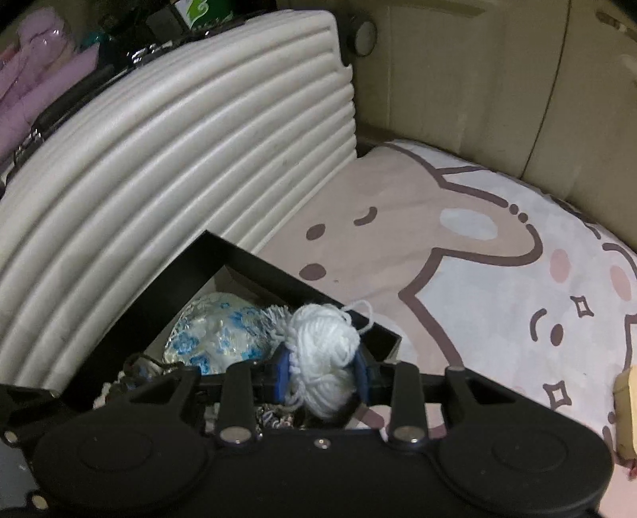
### What's the additional depth of the beige padded wall at x=458, y=79 compared with the spot at x=164, y=112 in meters? No need to be exact. Tell me briefly.
Estimated 0.12 m.

### How far is the white ribbed suitcase at x=159, y=159 from me, looking through this camera in meters? No need to be exact. Tell me briefly.
Maybe 0.16 m.

### Work out which of the cartoon-print bedsheet at x=477, y=279 and the white yarn ball at x=322, y=350 is closer to the camera. Tell me briefly.
The nearer one is the white yarn ball.

### Order the spot at x=498, y=307 and the spot at x=166, y=99 by distance to the camera: which is closest? Tell me briefly.
It looks like the spot at x=166, y=99 is nearer.

